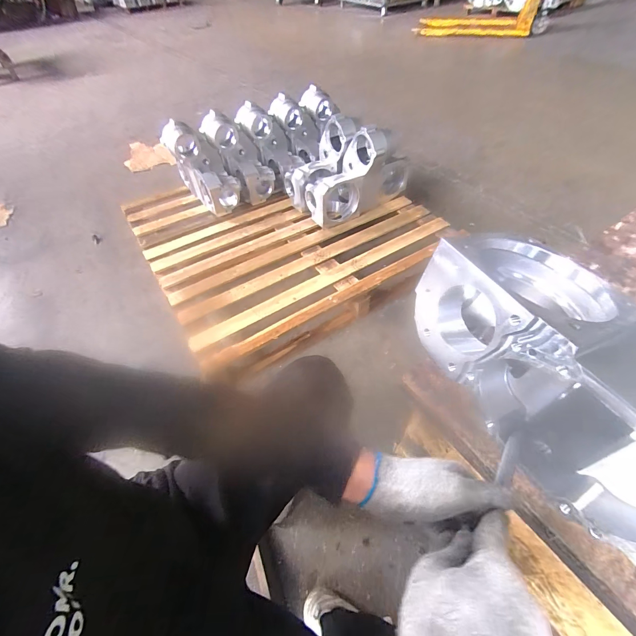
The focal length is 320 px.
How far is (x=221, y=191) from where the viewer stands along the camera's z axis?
4.257 feet

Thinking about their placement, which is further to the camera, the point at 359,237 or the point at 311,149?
the point at 311,149

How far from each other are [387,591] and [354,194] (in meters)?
1.279

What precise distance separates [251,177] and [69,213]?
3.452ft

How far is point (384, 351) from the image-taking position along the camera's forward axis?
3.701ft

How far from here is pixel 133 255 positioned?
4.696 feet

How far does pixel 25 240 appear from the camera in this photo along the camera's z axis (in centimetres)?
153.5

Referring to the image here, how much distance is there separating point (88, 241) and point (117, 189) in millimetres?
622

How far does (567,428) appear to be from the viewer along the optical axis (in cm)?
36.8

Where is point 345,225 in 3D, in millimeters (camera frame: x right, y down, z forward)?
(114, -382, 1318)

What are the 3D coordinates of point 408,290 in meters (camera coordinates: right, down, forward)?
(0.354, -0.106, 1.253)

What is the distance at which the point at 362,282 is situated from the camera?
1095 millimetres

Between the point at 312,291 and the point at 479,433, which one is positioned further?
the point at 312,291

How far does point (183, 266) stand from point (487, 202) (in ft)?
4.870

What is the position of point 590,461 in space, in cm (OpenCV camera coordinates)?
(29.5, 15.6, 34.7)

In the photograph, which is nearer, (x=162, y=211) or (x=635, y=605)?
(x=635, y=605)

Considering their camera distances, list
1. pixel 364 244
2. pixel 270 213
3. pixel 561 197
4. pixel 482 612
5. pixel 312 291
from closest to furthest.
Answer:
pixel 482 612 < pixel 312 291 < pixel 364 244 < pixel 270 213 < pixel 561 197

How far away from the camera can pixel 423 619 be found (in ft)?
0.664

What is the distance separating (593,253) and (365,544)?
0.789 metres

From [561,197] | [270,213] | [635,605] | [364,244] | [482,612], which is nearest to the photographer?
[482,612]

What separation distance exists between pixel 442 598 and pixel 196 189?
5.386 feet

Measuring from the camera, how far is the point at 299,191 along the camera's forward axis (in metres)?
1.358

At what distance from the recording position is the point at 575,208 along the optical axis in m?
1.526
